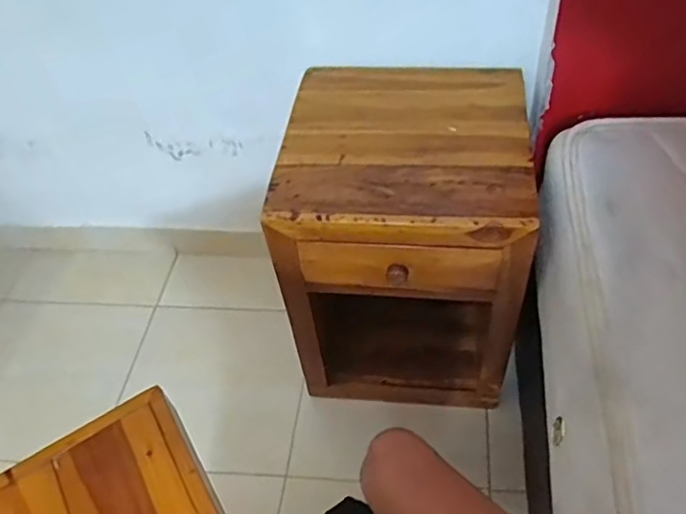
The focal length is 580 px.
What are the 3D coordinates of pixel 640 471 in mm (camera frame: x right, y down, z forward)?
(320, 231, 592)

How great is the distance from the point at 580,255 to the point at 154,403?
0.57 m

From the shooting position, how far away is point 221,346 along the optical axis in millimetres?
1337

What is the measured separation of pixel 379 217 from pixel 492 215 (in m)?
0.16

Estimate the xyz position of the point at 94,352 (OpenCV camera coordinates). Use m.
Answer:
(-0.606, 0.236, 1.477)

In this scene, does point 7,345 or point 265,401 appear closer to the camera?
point 265,401

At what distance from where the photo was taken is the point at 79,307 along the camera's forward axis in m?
1.54

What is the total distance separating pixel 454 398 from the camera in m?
1.21

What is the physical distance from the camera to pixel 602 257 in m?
0.77

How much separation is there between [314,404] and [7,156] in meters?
0.95

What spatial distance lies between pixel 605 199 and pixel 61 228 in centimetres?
140.9

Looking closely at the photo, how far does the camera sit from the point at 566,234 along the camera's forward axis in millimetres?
838

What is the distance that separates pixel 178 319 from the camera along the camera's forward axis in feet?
4.78

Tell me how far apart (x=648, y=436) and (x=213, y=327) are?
100.2cm

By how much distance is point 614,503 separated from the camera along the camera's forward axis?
59.0cm

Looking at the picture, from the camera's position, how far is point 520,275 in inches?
34.92

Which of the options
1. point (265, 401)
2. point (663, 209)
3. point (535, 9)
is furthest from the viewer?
point (265, 401)

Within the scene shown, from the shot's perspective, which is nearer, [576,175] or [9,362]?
[576,175]

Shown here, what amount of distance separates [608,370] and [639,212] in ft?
0.90

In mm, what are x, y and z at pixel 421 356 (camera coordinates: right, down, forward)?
(183, 231, 1327)

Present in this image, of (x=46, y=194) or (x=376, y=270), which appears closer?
(x=376, y=270)

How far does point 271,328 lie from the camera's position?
1.38m

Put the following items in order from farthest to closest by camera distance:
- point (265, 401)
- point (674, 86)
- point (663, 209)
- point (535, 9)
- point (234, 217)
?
point (234, 217)
point (265, 401)
point (535, 9)
point (674, 86)
point (663, 209)
